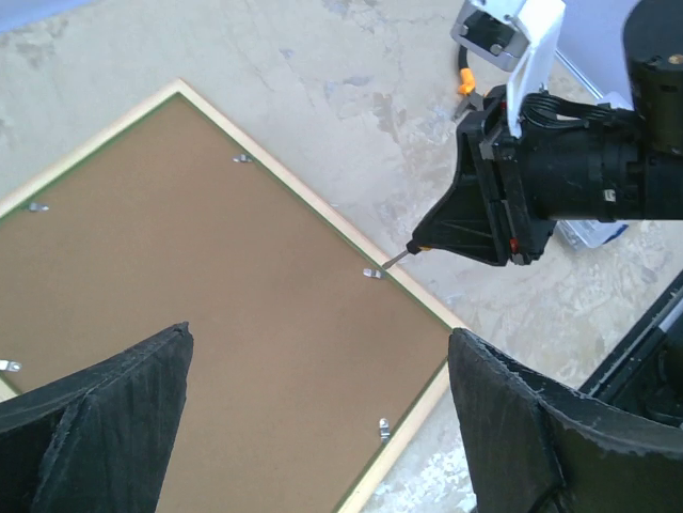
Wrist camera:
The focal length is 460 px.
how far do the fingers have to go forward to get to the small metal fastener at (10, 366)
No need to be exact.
About 11 centimeters
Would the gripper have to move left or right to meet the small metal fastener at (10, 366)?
Left
